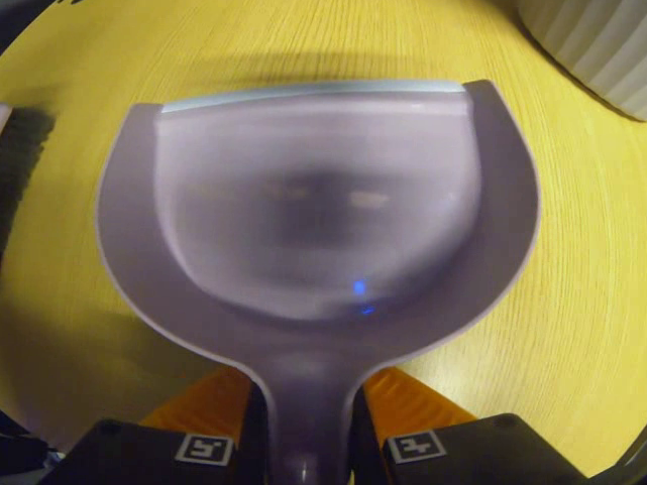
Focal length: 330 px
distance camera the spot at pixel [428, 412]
Roughly 8.8cm.
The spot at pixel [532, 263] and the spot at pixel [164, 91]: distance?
Roughly 26.9cm.
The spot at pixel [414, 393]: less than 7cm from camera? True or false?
False.
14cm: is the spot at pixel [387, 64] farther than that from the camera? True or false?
True.
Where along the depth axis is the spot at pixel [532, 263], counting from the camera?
Roughly 15.8cm.
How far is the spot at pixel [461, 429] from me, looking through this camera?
Roughly 6.9cm.
